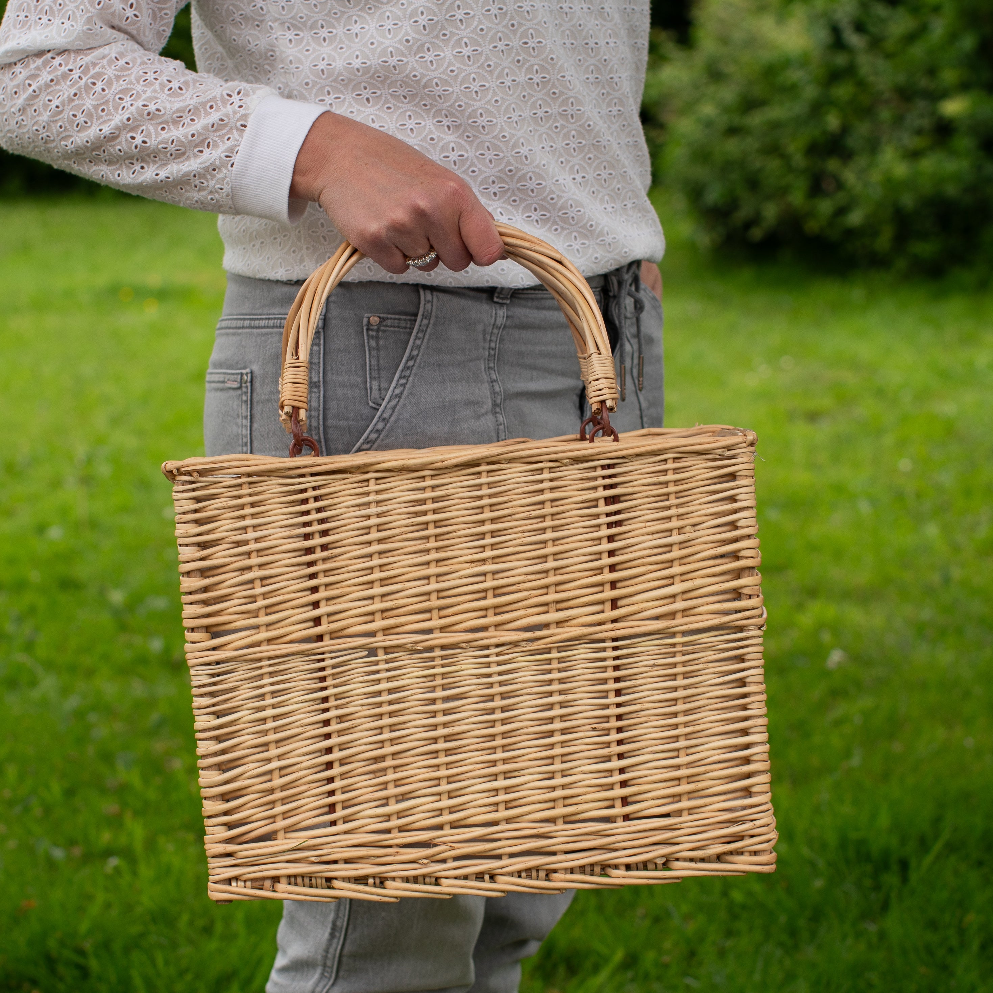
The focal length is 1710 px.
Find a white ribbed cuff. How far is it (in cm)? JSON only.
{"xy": [271, 160], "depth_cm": 106.3}
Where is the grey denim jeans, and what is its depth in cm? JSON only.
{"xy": [426, 364], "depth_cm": 116.0}
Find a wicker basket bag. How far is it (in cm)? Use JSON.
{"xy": [476, 648], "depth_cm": 106.3}
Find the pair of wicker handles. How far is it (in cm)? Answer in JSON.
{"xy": [520, 253], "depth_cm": 109.2}
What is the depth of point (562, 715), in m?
1.07
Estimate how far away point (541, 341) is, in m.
1.22
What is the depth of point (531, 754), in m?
1.06
